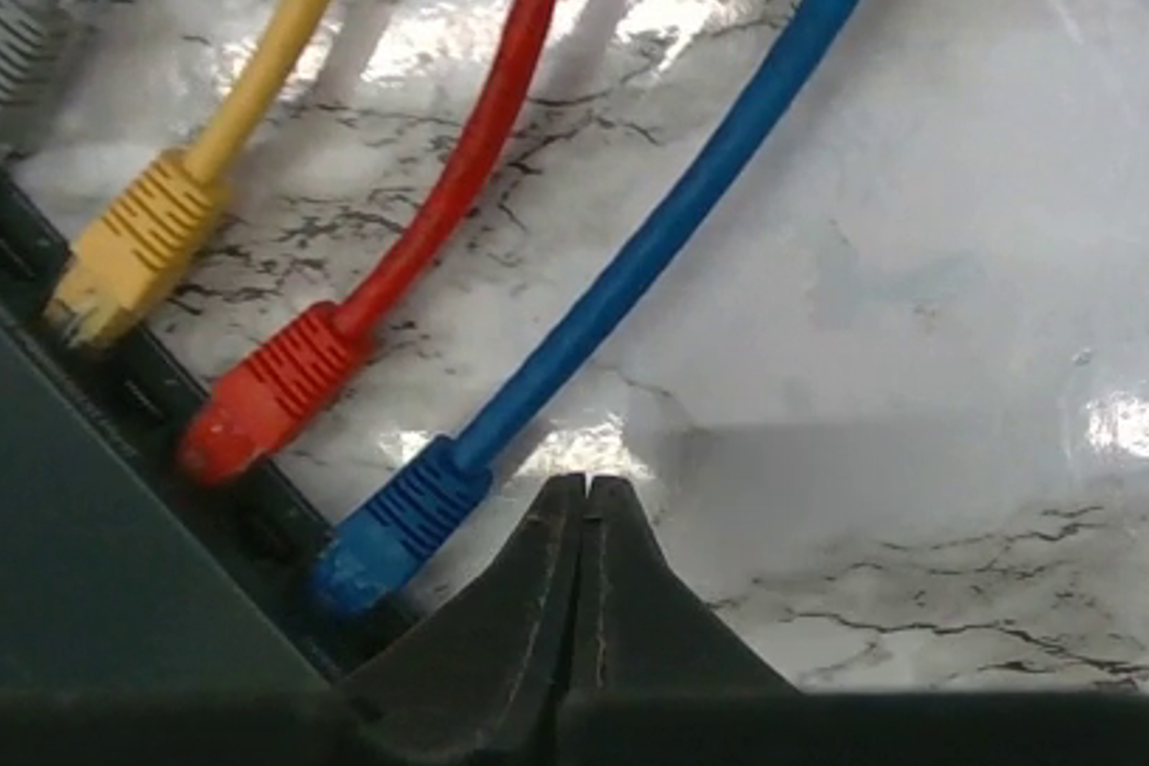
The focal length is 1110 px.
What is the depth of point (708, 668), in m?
0.084
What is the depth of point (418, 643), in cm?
9.0
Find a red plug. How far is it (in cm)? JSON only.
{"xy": [254, 409], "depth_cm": 16.3}
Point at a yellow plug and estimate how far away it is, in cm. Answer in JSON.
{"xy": [136, 252], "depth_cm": 16.0}
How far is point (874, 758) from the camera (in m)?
0.033
